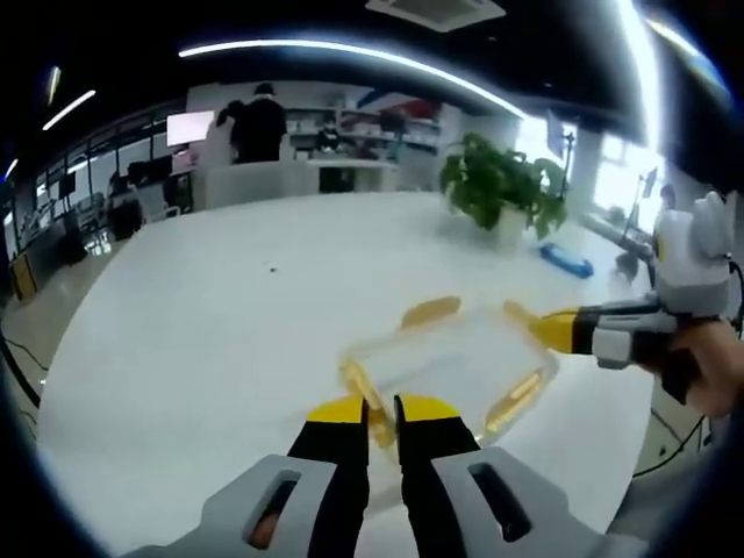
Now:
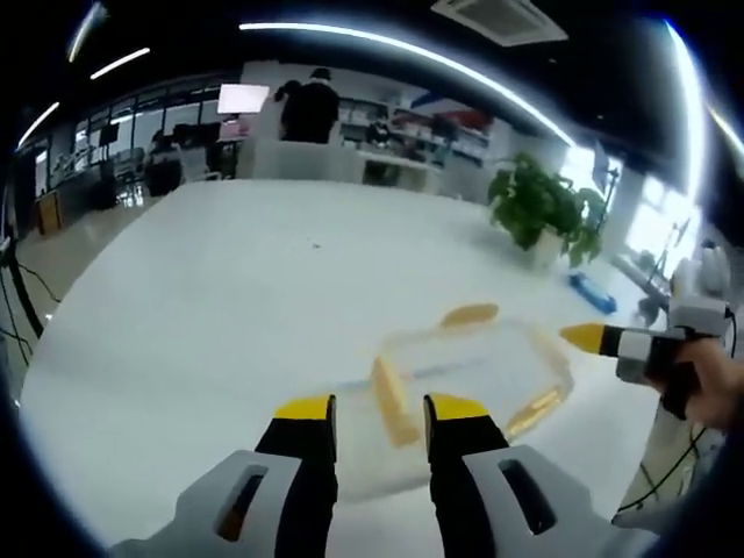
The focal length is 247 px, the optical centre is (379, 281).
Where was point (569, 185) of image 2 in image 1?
[522, 158]
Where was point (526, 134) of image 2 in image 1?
[475, 114]
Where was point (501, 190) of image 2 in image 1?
[454, 175]
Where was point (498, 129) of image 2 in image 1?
[447, 114]
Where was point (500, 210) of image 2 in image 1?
[456, 196]
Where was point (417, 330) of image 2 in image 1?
[386, 335]
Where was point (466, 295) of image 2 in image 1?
[432, 289]
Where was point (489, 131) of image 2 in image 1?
[439, 118]
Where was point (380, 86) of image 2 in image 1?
[324, 92]
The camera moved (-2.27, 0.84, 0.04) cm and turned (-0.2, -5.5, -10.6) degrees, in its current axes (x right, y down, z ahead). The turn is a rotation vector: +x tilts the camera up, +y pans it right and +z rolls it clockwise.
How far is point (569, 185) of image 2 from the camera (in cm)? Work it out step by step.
In image 1: (522, 158)
Lens distortion: too large to triangulate
Depth ≈ 47.4 cm
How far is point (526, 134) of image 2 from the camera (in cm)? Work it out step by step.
In image 1: (475, 114)
Lens distortion: too large to triangulate
Depth ≈ 340.6 cm
